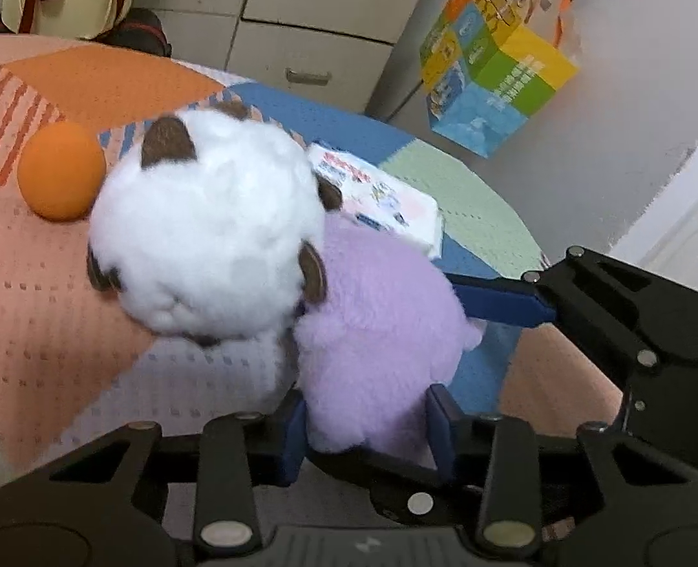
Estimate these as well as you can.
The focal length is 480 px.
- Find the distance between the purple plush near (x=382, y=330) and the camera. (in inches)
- about 6.0 in
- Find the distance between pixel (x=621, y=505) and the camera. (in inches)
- about 2.4 in
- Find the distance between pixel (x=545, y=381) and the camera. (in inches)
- about 9.1 in
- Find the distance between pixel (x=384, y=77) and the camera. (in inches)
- about 41.5 in
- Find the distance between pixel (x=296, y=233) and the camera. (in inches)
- about 5.7 in
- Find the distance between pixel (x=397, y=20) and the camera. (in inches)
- about 34.9 in
